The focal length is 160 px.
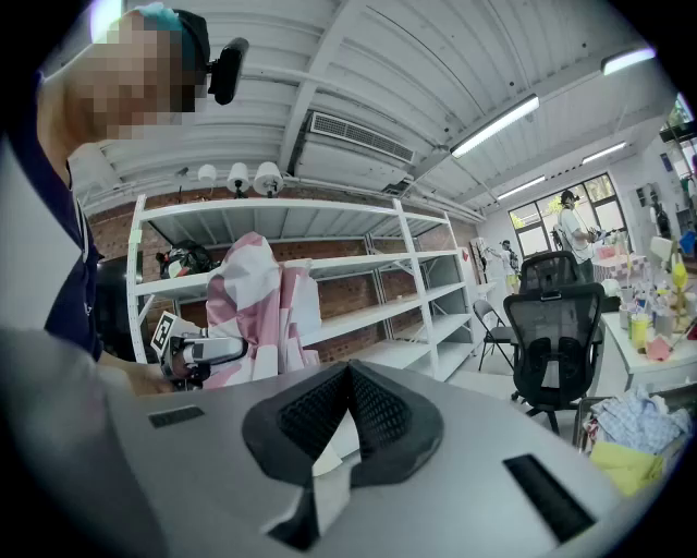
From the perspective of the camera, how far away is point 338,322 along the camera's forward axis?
114.4 cm

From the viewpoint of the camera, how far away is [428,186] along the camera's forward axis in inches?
107.89

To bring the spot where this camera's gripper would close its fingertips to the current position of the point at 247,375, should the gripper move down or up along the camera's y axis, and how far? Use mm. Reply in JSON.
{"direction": "down", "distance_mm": 50}

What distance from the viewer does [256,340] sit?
16.5cm

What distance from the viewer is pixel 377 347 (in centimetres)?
163.5

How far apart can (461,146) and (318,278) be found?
6.970 feet

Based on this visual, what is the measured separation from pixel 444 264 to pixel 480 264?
86.10 inches

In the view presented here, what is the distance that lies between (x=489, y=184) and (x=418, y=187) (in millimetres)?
2070

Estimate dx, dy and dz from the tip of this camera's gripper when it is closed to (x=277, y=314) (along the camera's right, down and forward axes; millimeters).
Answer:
(-74, -14, 67)

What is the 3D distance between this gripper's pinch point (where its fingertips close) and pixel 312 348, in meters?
1.521

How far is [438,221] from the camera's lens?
181.3 cm

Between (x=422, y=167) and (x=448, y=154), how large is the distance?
439 millimetres

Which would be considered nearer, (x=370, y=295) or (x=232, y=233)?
(x=232, y=233)

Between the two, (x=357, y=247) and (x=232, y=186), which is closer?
(x=232, y=186)

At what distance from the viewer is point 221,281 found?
0.190m

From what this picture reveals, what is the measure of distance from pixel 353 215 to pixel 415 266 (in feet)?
2.319

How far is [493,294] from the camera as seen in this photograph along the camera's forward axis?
116.26 inches

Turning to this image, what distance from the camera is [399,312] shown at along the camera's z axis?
1.213 meters

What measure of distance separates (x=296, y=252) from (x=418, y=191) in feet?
6.634

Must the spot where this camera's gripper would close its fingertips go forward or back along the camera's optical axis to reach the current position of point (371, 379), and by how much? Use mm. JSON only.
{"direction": "back", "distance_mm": 22}

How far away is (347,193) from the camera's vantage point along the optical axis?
2010 millimetres

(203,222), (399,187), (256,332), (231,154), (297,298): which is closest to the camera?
(256,332)

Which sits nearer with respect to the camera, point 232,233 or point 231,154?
point 232,233

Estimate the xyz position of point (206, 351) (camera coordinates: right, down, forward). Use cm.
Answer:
(-18.5, 9.2, 16.2)

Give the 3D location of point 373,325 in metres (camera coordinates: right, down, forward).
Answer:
(0.269, 0.525, 1.843)

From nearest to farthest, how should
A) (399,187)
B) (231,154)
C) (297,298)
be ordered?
(297,298)
(231,154)
(399,187)

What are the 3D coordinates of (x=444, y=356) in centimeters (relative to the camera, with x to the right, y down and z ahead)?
(116.0, 94.0, 173.1)
